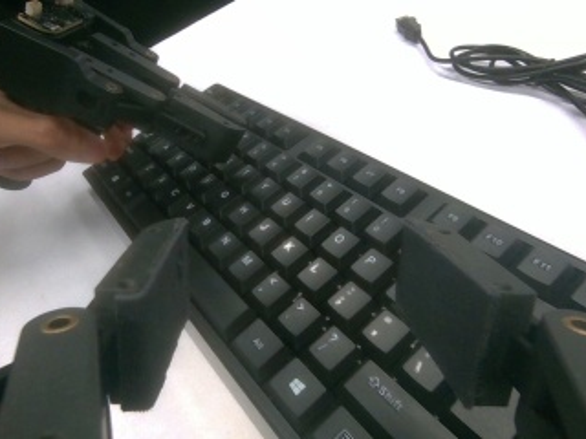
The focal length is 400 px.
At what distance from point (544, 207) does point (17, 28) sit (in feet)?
0.836

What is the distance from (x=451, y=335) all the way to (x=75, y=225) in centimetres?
25.6

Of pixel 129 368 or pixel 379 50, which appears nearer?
pixel 129 368

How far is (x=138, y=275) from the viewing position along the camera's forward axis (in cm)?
7.1

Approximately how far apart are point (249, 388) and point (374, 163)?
13.0 centimetres

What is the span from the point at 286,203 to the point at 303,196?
1.1cm

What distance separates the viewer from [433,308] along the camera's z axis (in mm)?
89

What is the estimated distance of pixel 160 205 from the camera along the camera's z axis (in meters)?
0.236

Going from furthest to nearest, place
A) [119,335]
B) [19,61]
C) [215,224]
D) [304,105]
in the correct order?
[304,105] > [215,224] > [19,61] > [119,335]

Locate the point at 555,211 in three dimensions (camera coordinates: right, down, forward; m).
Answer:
(0.126, -0.004, 0.202)

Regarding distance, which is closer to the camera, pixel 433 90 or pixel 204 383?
pixel 204 383

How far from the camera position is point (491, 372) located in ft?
0.244

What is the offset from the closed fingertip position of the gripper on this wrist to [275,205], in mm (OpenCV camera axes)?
(-8, -14, 95)

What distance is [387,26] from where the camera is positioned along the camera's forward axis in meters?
0.368

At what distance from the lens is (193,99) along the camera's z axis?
20.6 cm

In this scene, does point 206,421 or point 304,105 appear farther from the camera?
point 304,105

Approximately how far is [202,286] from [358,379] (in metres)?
0.083

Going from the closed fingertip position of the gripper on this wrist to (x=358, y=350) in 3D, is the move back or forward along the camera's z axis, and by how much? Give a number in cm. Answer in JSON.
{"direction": "forward", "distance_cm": 3.9}

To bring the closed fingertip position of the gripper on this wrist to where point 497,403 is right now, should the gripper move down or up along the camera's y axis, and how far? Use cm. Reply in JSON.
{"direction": "down", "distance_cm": 2.7}

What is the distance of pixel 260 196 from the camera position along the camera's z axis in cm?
21.6

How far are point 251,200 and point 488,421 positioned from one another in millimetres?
144

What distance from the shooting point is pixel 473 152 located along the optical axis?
0.240 m

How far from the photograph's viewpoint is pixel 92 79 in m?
0.166

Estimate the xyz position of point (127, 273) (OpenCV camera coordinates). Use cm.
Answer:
(-3.1, 1.0, 7.2)

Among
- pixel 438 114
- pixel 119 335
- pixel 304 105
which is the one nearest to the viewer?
pixel 119 335

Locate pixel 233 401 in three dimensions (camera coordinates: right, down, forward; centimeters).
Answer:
(-2.5, 7.7, 16.7)

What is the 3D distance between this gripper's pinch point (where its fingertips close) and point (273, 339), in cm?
6.4
